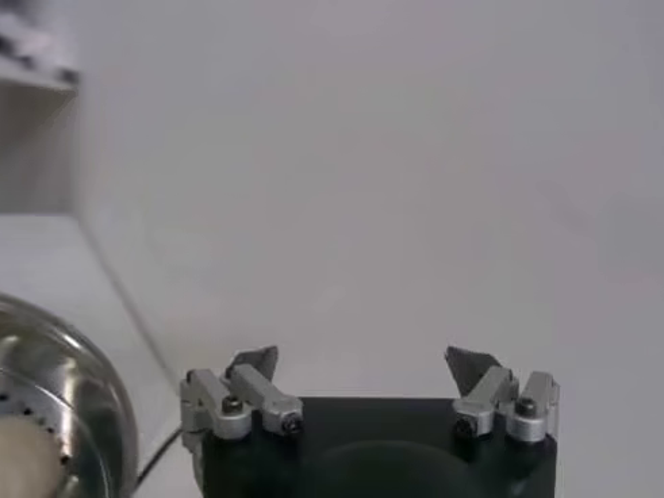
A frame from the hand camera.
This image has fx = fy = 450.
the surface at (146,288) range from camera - 26in.
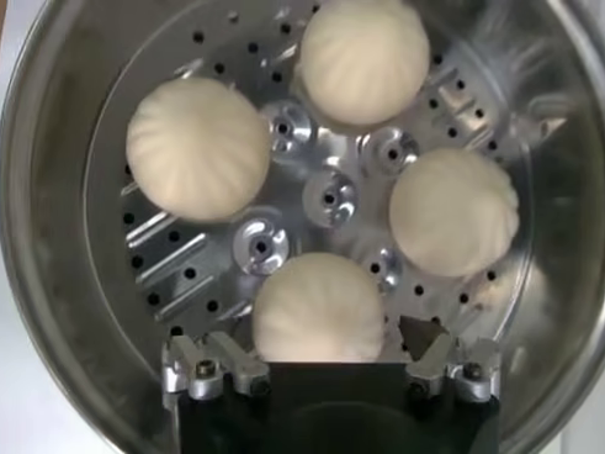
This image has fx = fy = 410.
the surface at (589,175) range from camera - 9in.
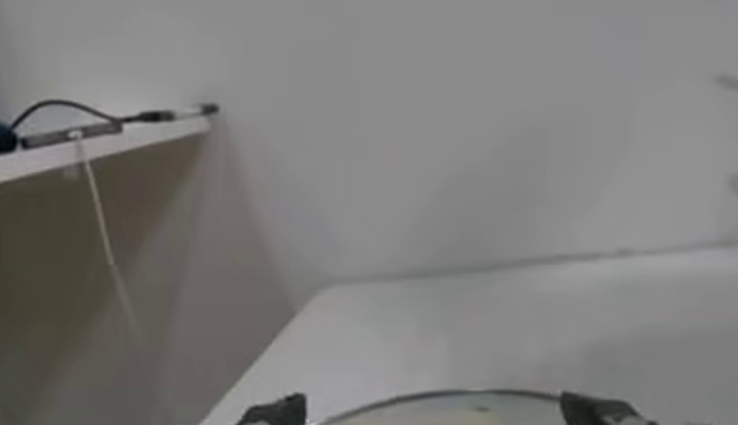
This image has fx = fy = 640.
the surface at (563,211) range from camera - 26in.
